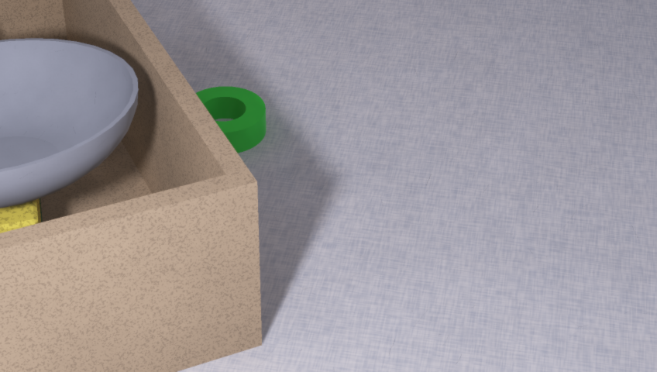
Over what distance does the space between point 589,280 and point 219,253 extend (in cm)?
24.8

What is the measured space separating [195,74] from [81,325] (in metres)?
0.347

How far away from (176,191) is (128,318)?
78 mm

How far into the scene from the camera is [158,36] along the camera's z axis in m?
1.036

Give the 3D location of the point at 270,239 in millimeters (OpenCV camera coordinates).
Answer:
(-37, 35, 830)

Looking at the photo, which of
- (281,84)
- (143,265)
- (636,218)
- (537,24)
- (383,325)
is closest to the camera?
(143,265)

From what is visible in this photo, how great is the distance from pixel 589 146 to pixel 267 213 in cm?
24.2

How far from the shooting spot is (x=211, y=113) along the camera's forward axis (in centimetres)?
93.4

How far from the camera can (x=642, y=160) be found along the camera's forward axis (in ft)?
2.969

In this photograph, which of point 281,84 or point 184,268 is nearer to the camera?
point 184,268

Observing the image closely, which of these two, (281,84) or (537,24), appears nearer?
(281,84)

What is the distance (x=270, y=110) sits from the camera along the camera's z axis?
3.119 feet

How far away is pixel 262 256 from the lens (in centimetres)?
81.6

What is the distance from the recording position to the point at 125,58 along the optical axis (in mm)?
836

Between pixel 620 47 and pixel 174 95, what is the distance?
1.427ft

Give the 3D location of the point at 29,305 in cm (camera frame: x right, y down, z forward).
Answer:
(-15.5, 6.2, 66.0)

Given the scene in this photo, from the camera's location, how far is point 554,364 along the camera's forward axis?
74.1 centimetres

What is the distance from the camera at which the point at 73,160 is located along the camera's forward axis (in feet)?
2.253

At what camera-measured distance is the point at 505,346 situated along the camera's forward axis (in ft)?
2.469

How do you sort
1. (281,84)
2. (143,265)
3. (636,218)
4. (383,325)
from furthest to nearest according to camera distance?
(281,84) > (636,218) > (383,325) > (143,265)

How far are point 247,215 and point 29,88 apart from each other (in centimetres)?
20.5

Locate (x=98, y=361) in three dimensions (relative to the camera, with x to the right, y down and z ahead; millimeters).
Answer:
(-127, 96, 702)

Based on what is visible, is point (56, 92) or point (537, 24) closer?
point (56, 92)
